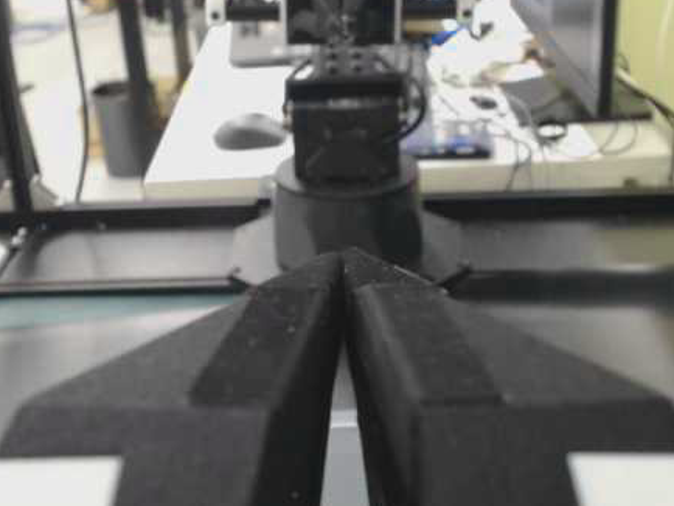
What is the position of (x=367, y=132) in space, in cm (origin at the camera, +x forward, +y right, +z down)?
(74.5, 2.2, -8.9)

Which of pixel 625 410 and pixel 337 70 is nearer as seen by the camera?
pixel 625 410

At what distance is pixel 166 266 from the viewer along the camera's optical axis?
899 mm

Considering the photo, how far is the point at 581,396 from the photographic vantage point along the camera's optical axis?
8.8 cm

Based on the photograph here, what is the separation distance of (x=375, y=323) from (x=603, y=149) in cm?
112.0

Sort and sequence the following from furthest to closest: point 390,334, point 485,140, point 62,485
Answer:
1. point 485,140
2. point 390,334
3. point 62,485

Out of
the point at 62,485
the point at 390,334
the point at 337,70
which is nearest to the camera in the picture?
the point at 62,485

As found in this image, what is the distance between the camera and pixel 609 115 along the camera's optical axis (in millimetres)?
1118

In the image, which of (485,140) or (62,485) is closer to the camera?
(62,485)

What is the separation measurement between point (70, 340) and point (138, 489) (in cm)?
70.2

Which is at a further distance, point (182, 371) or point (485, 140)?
point (485, 140)

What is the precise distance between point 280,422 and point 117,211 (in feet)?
3.002

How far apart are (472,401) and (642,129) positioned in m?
1.214

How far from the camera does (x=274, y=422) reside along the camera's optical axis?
8.8 cm

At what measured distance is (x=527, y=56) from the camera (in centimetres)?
150.8

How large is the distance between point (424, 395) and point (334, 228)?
2.234 ft

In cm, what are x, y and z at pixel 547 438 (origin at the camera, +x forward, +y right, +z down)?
(8.1, 1.7, 1.5)

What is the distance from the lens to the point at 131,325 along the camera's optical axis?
773 mm

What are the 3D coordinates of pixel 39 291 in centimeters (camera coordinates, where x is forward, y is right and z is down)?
(83.3, -24.6, 3.2)

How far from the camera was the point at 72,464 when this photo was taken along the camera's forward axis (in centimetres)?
7.8

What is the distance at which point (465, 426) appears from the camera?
0.082 meters

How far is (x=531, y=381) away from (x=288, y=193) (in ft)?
2.276

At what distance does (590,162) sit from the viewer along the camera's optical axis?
45.49 inches
